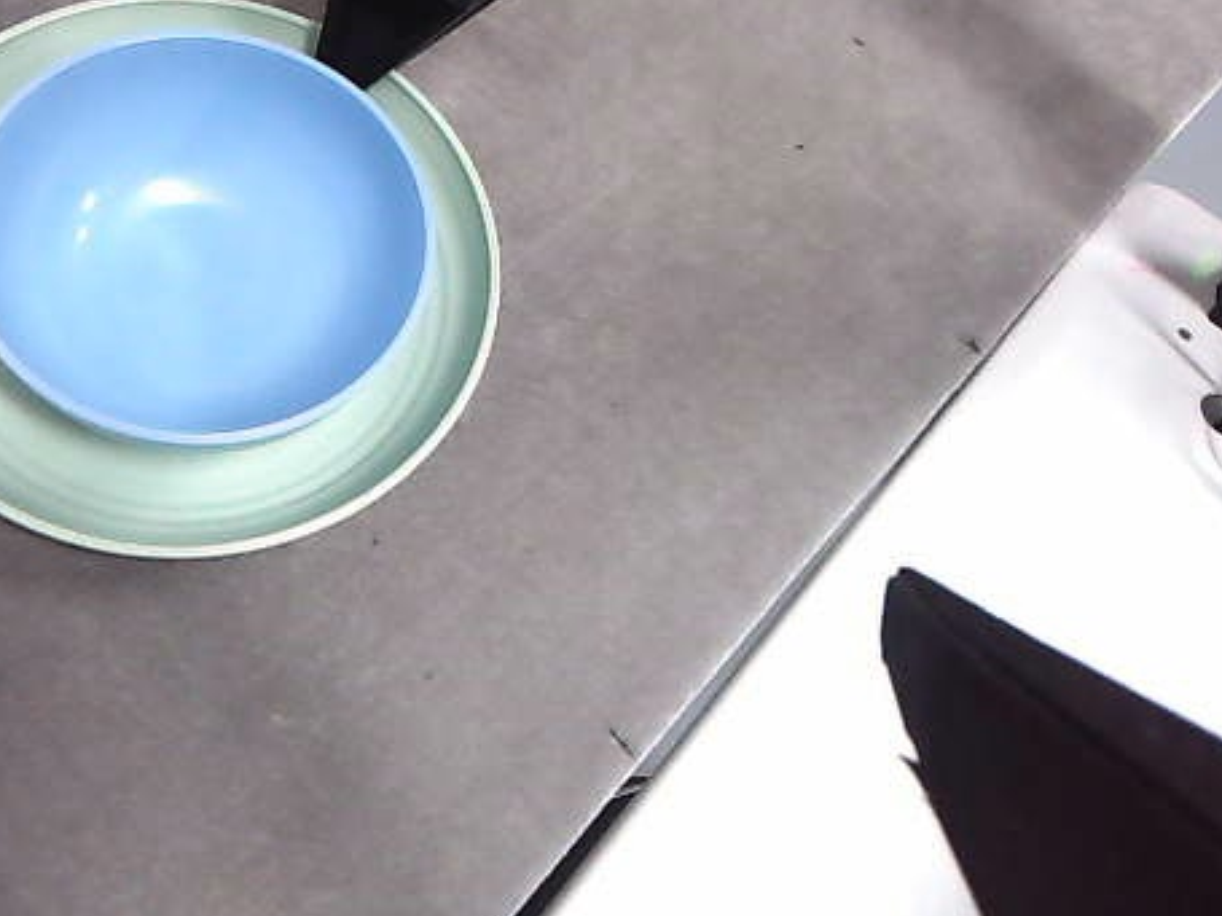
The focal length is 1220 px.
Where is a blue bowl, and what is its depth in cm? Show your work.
Pixel: (192, 245)
Edge pixels: (192, 36), (192, 441)
Size in the image = 441 - 36 = 405 px
Actual size ≈ 13.7 cm
Distance from the camera = focal length · actual size / size in the image = 1220 · 13.7 / 405 = 41.3 cm
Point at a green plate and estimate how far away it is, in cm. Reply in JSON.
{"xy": [98, 490], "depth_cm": 35.9}
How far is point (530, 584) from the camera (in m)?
0.384
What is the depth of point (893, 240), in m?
0.499
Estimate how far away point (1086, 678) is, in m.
0.097
